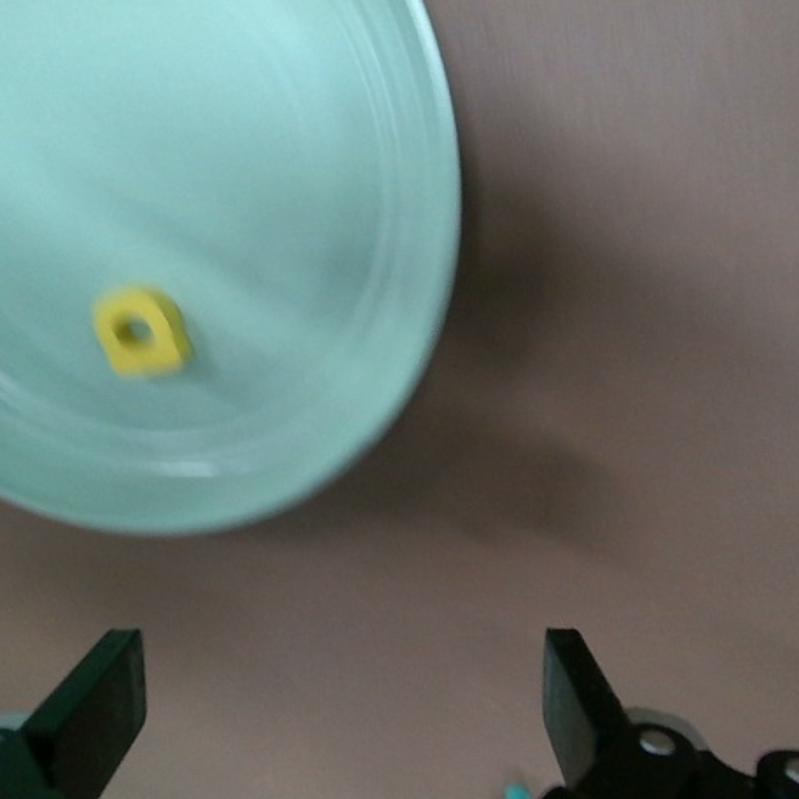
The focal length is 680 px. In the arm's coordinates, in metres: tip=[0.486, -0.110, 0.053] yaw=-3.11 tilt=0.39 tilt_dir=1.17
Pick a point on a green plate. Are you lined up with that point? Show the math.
Green plate: pixel (226, 135)
Spot straight below the gripper: (387, 499)
Offset right in the image ≈ -0.041 m
Offset up in the image ≈ 0.111 m
Image right, in the arm's axes = (cos(yaw), sin(yaw)) = (cos(-3.11), sin(-3.11)) = (-1.000, -0.032)
Image up, in the arm's axes = (-sin(yaw), cos(yaw)) = (0.032, -1.000)
Move = offset right × image right + offset up × image up = -0.041 × (-1.000, -0.032) + 0.111 × (0.032, -1.000) = (0.045, -0.110) m
New position = tip + move = (0.486, -0.110) + (0.045, -0.110) = (0.531, -0.220) m
Length of the move = √(0.045² + (-0.110)²) = 0.119 m
Lined up (within 0.02 m)? 0.119 ≥ 0.02, so no
